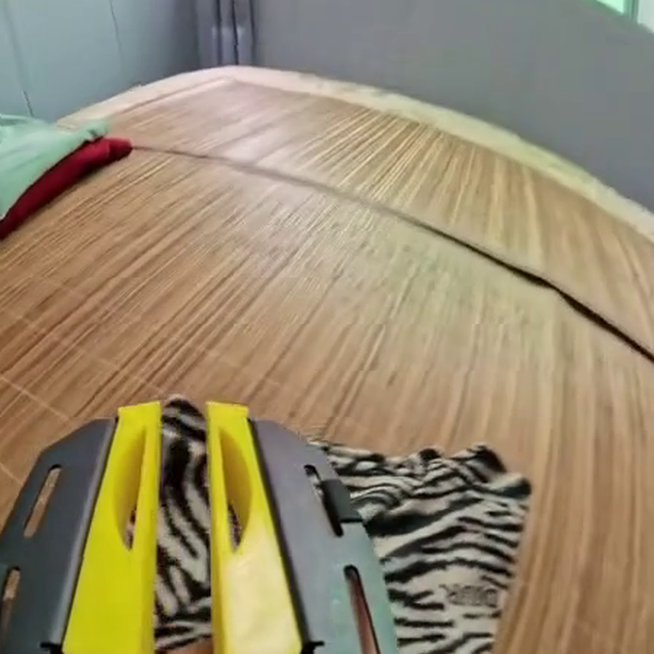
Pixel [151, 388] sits 11.6 inches from the camera.
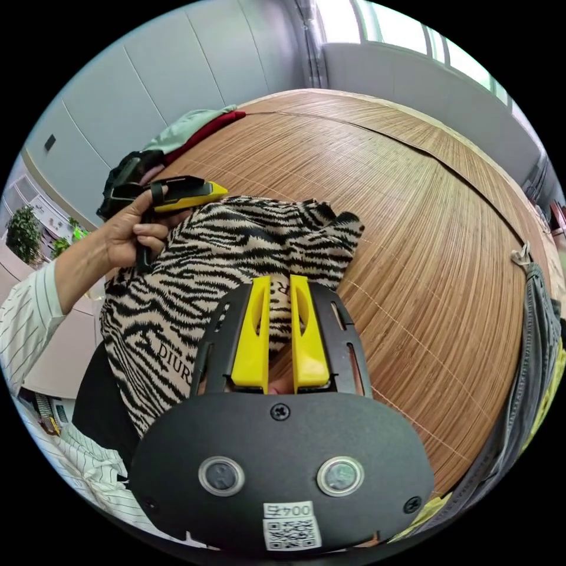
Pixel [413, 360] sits 4.5 inches from the camera.
